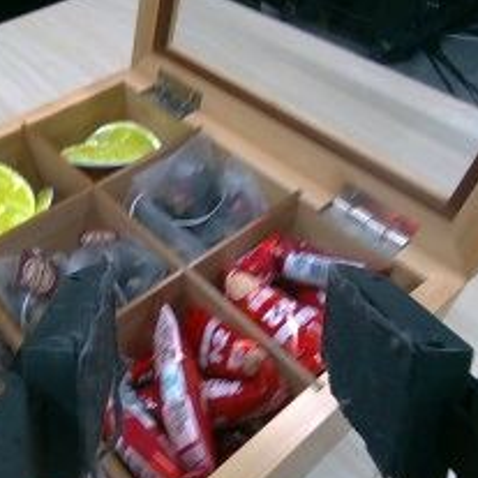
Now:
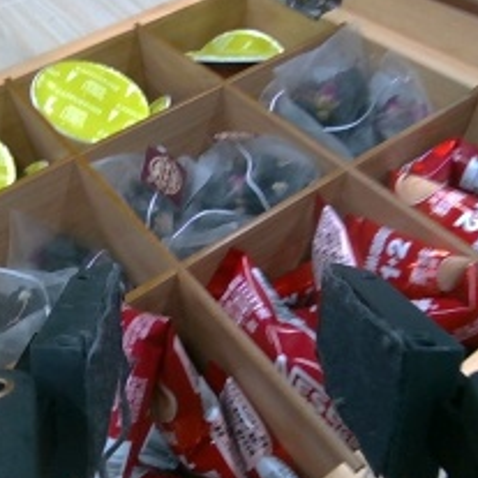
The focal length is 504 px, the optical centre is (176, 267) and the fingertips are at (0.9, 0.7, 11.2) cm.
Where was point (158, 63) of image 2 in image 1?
[43, 160]
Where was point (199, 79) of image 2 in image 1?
[75, 179]
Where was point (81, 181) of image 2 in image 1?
out of view
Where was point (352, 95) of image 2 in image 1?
[204, 193]
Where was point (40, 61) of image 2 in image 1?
out of view
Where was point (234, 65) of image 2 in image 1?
[102, 170]
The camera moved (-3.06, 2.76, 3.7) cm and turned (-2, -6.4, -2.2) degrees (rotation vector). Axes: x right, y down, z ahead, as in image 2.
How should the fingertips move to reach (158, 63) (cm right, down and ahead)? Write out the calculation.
Same point in image 1: (43, 160)
Lens distortion: small
Without the rotation = (43, 160) rotated by (2, 6.4, 2.2) degrees = (105, 140)
Shift in y = 140 - 63 = 77 px
Pixels from centre = 140 - 267 = -127 px
Depth = (focal length × move down - pixels from centre × move ahead) / shift = (504 × 2.76 - (-127) × 3.7) / 77 = (1391.04 - (-469.9)) / 77 = 1860.94 / 77 = 24.2 cm
Right of the camera = (x - centre x) × depth / focal length = (158 - 176) × 24.2 / 504 = -0.9 cm
Down from the camera = (y - centre y) × depth / focal length = (63 - 267) × 24.2 / 504 = -9.8 cm
Offset = (right, down, depth) - fingertips = (-0.9, -9.8, 24.2) - (0.9, 0.7, 11.2) = (-1.8, -10.5, 13.0) cm
Between the fingers? no
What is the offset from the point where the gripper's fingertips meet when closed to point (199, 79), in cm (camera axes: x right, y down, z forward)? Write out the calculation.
Same point in image 1: (75, 179)
Lens distortion: small
Without the rotation = (75, 179) rotated by (2, 6.4, 2.2) degrees = (136, 160)
Shift in y = 160 - 79 = 81 px
Pixels from centre = 160 - 267 = -107 px
Depth = (focal length × move down - pixels from centre × move ahead) / shift = (504 × 2.76 - (-107) × 3.7) / 81 = (1391.04 - (-395.9)) / 81 = 1786.94 / 81 = 22.1 cm
Right of the camera = (x - centre x) × depth / focal length = (199 - 176) × 22.1 / 504 = 1.0 cm
Down from the camera = (y - centre y) × depth / focal length = (79 - 267) × 22.1 / 504 = -8.2 cm
Offset = (right, down, depth) - fingertips = (1.0, -8.2, 22.1) - (0.9, 0.7, 11.2) = (0.1, -8.9, 10.9) cm
Between the fingers? no
